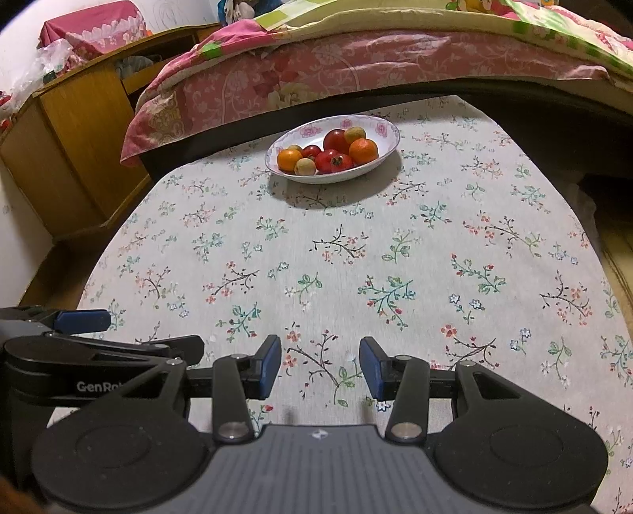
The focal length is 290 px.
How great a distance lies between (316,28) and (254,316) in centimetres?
44.9

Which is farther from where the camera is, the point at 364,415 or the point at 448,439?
the point at 364,415

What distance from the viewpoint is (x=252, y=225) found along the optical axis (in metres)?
0.339

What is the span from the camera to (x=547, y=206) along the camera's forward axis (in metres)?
0.251

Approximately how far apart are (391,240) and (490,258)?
9.7cm

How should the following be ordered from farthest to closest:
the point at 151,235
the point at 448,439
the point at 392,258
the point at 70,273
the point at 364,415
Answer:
the point at 70,273 → the point at 151,235 → the point at 392,258 → the point at 364,415 → the point at 448,439

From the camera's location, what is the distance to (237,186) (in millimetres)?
410

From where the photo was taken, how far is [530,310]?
193 millimetres

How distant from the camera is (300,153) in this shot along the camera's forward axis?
1.194ft

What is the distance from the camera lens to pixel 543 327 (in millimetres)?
181

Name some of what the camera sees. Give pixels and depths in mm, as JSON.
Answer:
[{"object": "flowered bowl", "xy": [380, 131], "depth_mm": 383}, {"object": "tablecloth", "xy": [356, 269], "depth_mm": 262}, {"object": "fruits", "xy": [327, 155], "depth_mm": 344}]

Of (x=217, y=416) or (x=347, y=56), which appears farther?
(x=347, y=56)

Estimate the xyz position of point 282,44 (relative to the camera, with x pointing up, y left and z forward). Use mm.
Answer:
(398, 65, 390)

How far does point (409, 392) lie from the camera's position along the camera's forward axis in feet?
0.240

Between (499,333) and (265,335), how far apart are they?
0.188 meters

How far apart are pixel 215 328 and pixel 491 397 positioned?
233mm

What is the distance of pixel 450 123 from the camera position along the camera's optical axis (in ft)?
1.326

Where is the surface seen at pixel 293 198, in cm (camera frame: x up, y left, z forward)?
(9.6, 3.3, 35.6)
